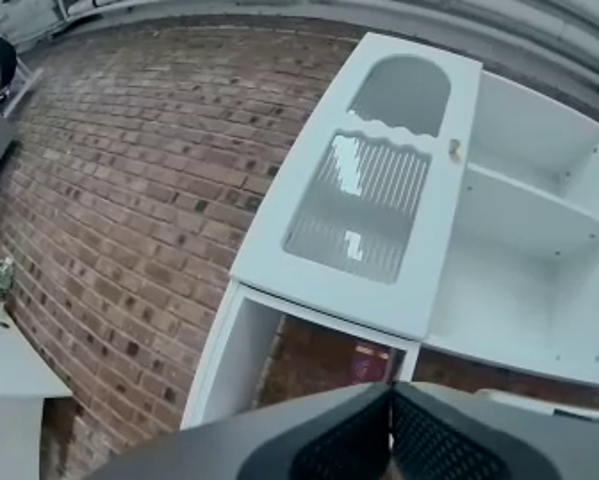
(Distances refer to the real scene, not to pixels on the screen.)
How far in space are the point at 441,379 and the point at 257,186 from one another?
74.6 cm

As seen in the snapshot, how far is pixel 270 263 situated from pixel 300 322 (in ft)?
1.066

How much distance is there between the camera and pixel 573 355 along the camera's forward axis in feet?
1.126

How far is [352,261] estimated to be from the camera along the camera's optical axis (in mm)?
385

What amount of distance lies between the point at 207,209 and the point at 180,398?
1.758 ft

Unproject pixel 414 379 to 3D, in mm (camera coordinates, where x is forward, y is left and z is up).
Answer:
(561, -260, -342)

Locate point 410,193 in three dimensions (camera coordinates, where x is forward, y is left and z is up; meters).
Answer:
(0.402, -0.174, 0.077)

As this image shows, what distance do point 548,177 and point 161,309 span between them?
122.2 cm

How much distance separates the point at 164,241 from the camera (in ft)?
2.790

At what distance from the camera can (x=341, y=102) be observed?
1.609 ft

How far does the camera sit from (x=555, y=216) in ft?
1.232

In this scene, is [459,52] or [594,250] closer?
[594,250]

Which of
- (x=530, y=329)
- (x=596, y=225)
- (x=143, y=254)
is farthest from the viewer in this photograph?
(x=143, y=254)

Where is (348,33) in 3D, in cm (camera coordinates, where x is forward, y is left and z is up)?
(109.4, -16.4, 97.1)

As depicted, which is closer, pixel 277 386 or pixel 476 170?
pixel 476 170

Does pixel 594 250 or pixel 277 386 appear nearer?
pixel 594 250

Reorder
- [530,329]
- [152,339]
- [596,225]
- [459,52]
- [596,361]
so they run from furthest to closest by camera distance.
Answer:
[459,52] → [152,339] → [530,329] → [596,225] → [596,361]

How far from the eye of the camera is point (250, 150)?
2.963ft

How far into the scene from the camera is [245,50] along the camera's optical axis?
1.152 meters

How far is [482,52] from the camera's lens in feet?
3.002

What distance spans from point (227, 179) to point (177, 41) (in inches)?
42.45

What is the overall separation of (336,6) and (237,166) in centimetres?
102.2

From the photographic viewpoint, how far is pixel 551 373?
0.261 metres
